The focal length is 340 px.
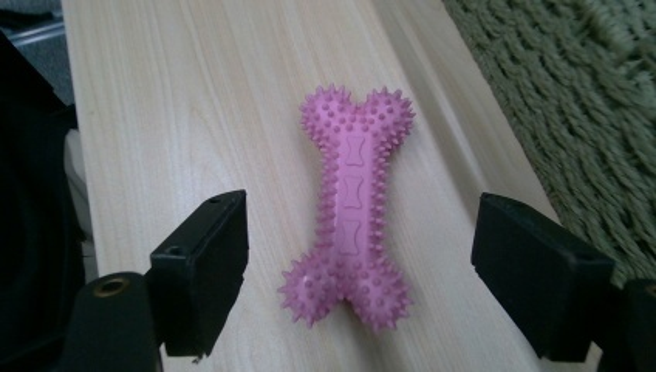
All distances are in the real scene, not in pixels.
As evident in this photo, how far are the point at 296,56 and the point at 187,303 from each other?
0.177m

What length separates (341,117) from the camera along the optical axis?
167 mm

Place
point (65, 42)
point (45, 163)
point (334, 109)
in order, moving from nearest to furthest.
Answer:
point (334, 109), point (45, 163), point (65, 42)

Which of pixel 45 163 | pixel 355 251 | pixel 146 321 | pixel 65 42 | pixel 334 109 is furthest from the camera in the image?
pixel 65 42

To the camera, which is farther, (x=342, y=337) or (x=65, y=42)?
(x=65, y=42)

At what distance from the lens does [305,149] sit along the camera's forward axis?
0.630ft

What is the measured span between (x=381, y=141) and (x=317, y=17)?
107mm

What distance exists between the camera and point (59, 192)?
10.53 inches

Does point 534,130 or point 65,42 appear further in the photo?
point 65,42

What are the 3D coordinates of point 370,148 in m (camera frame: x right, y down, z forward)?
(0.021, -0.018, 0.163)

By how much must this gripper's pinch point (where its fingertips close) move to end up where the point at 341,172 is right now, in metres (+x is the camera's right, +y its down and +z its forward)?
(-0.002, -0.013, 0.046)

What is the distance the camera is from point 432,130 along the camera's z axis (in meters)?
0.192

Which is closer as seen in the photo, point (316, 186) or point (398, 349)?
point (398, 349)

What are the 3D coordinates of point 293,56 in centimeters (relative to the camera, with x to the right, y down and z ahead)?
(-2.1, -8.1, 21.0)

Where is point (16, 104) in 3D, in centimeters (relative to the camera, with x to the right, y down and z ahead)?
(-29.3, -7.6, 31.5)

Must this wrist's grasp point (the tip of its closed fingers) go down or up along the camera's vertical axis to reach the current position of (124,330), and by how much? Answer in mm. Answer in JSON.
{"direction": "down", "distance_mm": 16}

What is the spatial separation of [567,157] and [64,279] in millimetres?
331

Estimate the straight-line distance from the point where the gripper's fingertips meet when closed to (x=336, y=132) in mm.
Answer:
62

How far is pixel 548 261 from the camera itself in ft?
0.227

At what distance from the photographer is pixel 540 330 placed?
0.234 ft

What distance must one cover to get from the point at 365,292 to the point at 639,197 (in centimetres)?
11.2

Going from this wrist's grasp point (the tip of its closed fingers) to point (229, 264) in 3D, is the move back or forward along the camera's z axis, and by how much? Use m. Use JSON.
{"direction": "back", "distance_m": 0.029}

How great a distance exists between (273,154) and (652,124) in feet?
0.534

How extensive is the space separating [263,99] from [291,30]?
0.053 m

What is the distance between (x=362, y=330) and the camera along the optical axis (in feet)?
0.535

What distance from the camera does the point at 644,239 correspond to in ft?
0.431

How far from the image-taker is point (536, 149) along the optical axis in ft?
0.570
